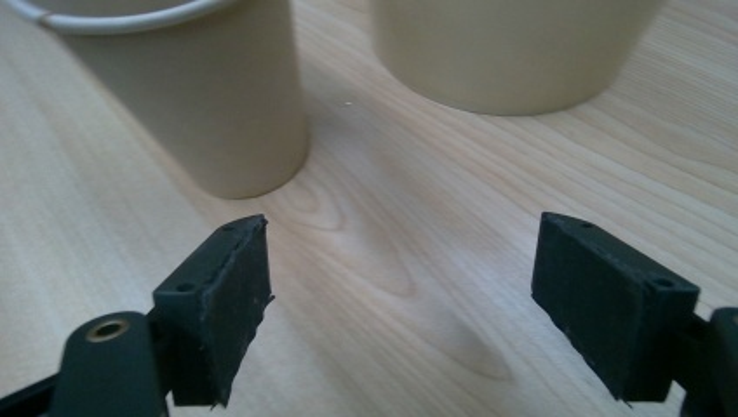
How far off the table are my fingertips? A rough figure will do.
approximately 27mm
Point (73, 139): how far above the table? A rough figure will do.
approximately 0mm
